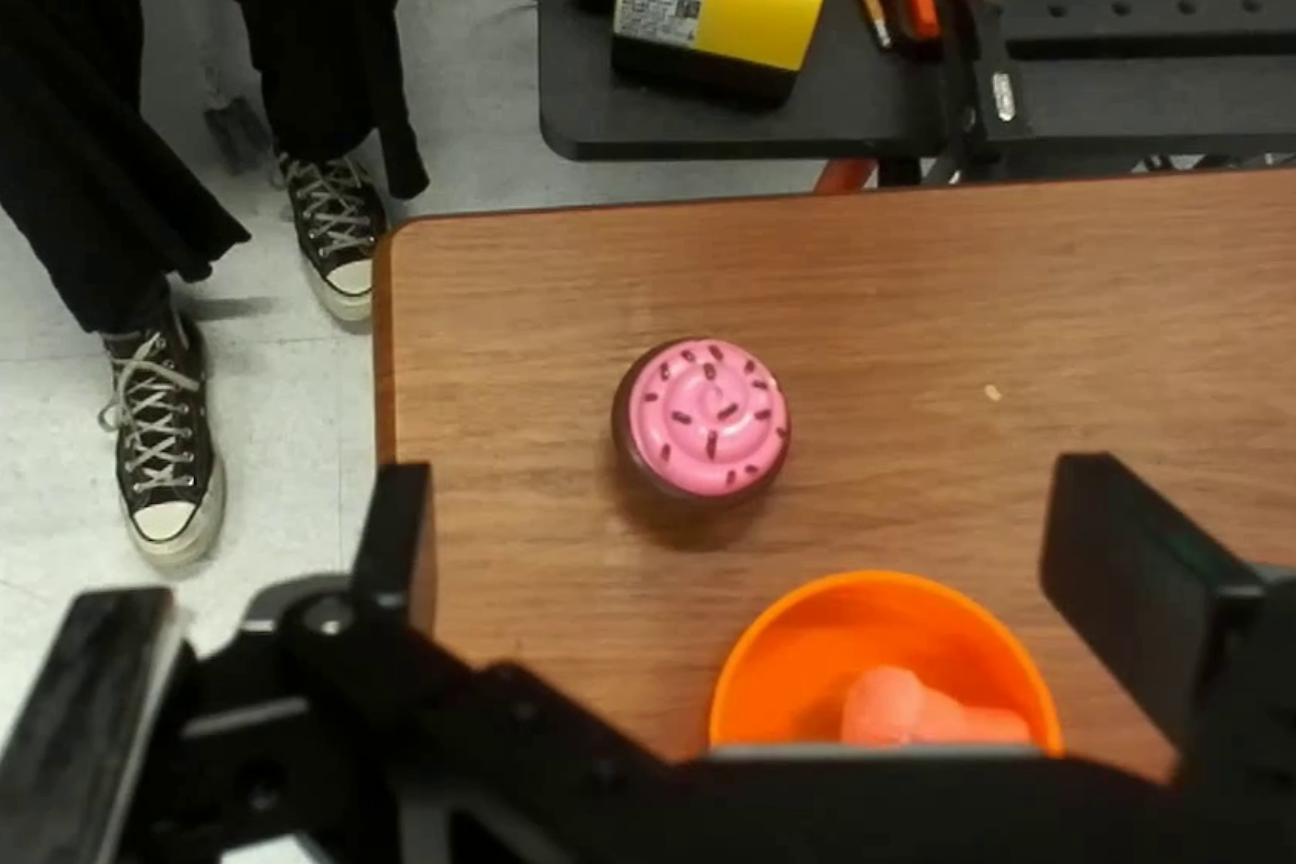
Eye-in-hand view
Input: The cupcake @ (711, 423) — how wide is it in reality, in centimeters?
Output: 4.7 cm
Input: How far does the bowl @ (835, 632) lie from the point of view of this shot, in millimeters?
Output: 324 mm
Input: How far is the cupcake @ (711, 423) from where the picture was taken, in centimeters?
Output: 30.0 cm
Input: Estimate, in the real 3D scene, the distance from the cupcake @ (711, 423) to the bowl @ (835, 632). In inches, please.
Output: 3.0 in
